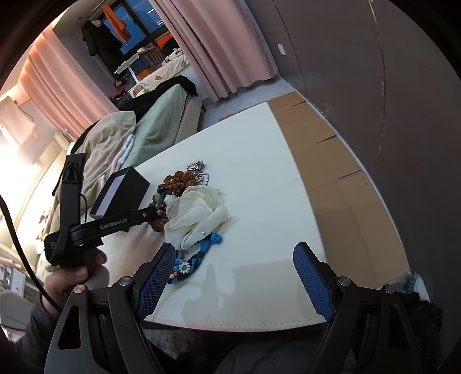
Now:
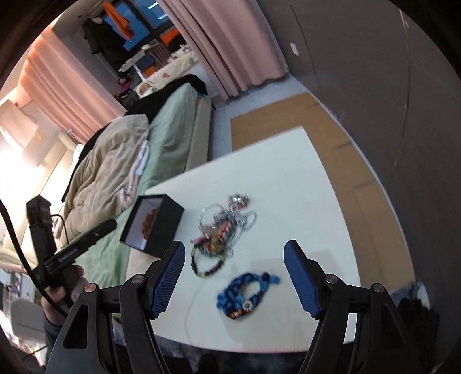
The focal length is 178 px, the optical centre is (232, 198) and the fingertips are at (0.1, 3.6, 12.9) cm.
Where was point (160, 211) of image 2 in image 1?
[124, 179]
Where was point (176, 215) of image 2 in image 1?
[141, 188]
